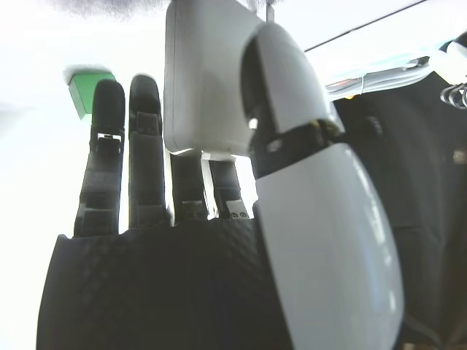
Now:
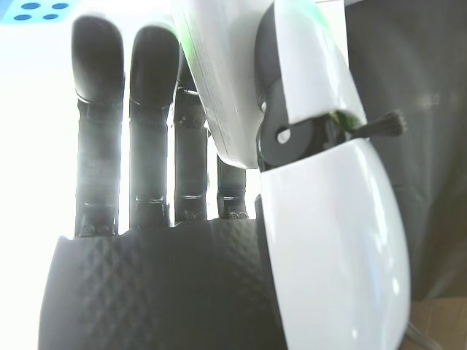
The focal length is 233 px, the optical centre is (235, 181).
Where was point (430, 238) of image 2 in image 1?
[447, 280]
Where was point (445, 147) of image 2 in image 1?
[455, 195]
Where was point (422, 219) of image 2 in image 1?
[438, 261]
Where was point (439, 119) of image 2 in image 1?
[448, 170]
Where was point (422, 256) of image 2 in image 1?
[440, 298]
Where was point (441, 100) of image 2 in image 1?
[448, 155]
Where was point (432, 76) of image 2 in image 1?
[439, 135]
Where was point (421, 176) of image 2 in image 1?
[434, 220]
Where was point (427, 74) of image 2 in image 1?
[434, 133]
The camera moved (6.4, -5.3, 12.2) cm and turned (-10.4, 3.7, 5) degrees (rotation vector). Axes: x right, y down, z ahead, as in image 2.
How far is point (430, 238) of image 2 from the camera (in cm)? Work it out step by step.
In image 1: (447, 280)
Lens distortion: too large to triangulate
Depth by eye ≈ 72.9 cm
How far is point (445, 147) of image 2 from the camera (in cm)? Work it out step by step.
In image 1: (455, 195)
Lens distortion: too large to triangulate
Depth by eye ≈ 62.5 cm
